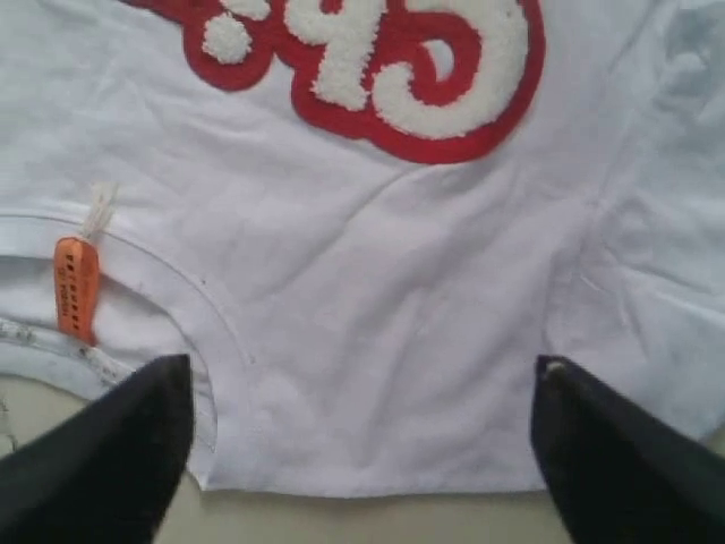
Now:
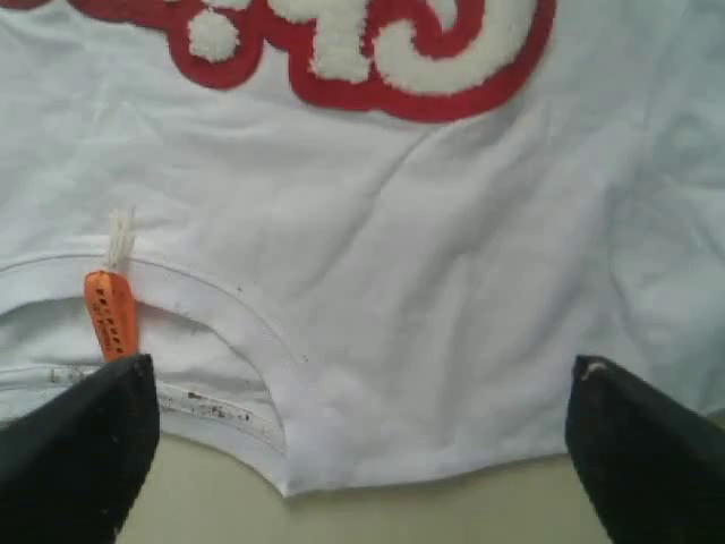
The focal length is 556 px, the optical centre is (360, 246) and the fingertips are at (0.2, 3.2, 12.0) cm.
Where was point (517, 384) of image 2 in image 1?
[442, 420]
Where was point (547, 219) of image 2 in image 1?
[498, 270]
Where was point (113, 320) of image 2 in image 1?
[76, 287]
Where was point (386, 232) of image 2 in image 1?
[352, 255]
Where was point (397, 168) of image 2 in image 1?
[373, 197]
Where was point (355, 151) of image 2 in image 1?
[338, 173]
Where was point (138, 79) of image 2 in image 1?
[147, 64]
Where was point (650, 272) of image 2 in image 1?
[578, 337]
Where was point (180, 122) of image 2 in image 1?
[181, 113]
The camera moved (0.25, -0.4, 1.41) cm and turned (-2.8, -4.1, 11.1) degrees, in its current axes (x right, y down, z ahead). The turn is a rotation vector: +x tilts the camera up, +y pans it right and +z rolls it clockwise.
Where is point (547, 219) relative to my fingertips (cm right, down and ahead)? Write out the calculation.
In image 1: (498, 270)
Lens distortion: small
Without the rotation = (498, 270) rotated by (2.8, 4.1, -11.1) degrees = (540, 212)
Shift in x = 540 - 547 = -7 px, too small to triangulate
Depth ≈ 22.3 cm
Right of the camera = (x - centre x) * depth / focal length = (547 - 360) * 22.3 / 556 = 7.5 cm
Down from the camera = (y - centre y) * depth / focal length = (219 - 246) * 22.3 / 556 = -1.1 cm
From the fingertips = (right, down, depth) - fingertips = (7.5, -1.1, 22.3) - (0.2, 3.2, 12.0) = (7.3, -4.3, 10.3) cm
Is that point where the fingertips would close? no
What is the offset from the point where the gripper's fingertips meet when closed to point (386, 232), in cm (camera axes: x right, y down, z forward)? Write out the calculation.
In image 1: (352, 255)
Lens distortion: small
Without the rotation = (352, 255) rotated by (2.8, 4.1, -11.1) degrees = (391, 225)
Shift in y = 225 - 232 = -7 px, too small to triangulate
Depth ≈ 22.9 cm
Right of the camera = (x - centre x) * depth / focal length = (386 - 360) * 22.9 / 556 = 1.1 cm
Down from the camera = (y - centre y) * depth / focal length = (232 - 246) * 22.9 / 556 = -0.6 cm
From the fingertips = (right, down, depth) - fingertips = (1.1, -0.6, 22.9) - (0.2, 3.2, 12.0) = (0.9, -3.8, 10.9) cm
Is that point where the fingertips would close? no
